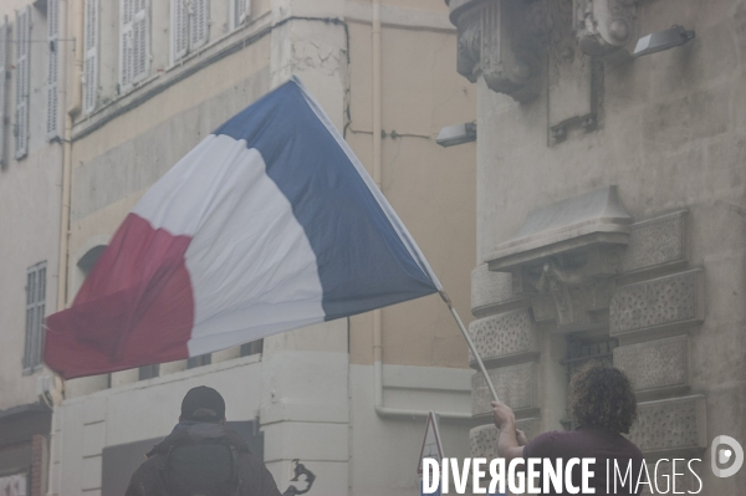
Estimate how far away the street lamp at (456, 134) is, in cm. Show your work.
Edges: (436, 139), (476, 130)
True span ≈ 33.6 cm
Span in pixels = √((476 - 436)² + (139 - 130)²) = 41 px
Focal length ≈ 1430 px
Depth = focal length · true span / span in pixels = 1430 · 33.6 / 41 = 1171.9 cm
